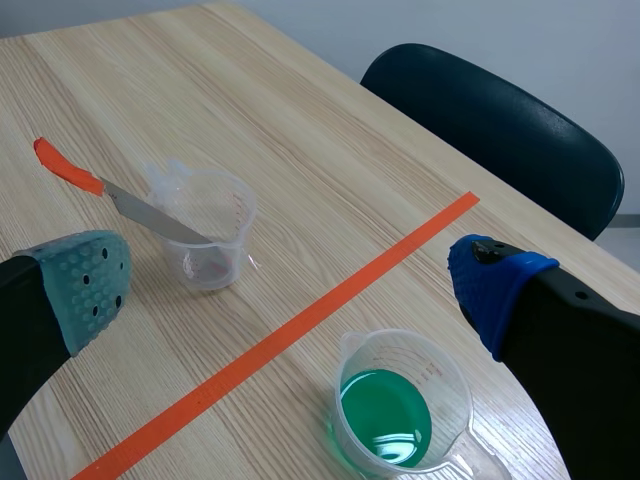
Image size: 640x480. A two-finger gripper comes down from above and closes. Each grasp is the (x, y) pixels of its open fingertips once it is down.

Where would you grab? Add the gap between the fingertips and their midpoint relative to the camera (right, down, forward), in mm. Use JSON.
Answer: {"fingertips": [[61, 204], [84, 163]], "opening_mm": 38, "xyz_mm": [-161, -35, 246]}

